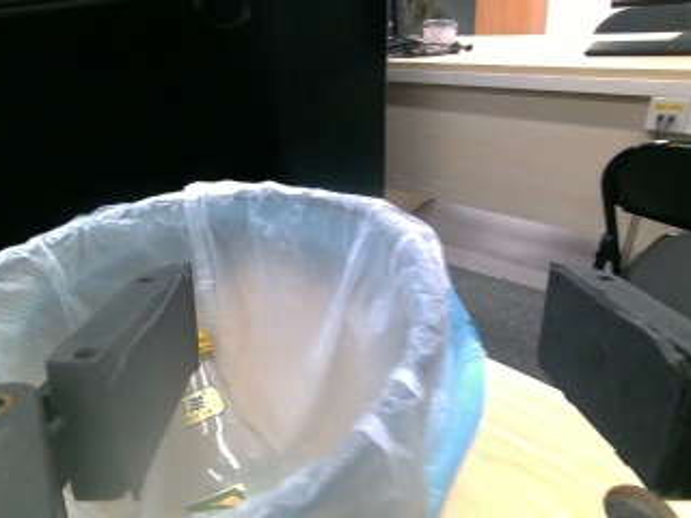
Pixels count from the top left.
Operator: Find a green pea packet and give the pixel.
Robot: I don't see a green pea packet.
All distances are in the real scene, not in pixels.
Operator: What is the direct line distance between the point at column 117, row 251 and the point at column 98, row 124? Use a full sentence.
Robot: The estimated distance from the point at column 98, row 124 to the point at column 117, row 251 is 122cm.
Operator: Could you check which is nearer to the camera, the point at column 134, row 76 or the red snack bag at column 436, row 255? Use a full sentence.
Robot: I'd need a view that shows the red snack bag, and this one doesn't.
Operator: Find the bag. Give the pixel, then the depth in centimetres.
Robot: column 324, row 324, 29cm
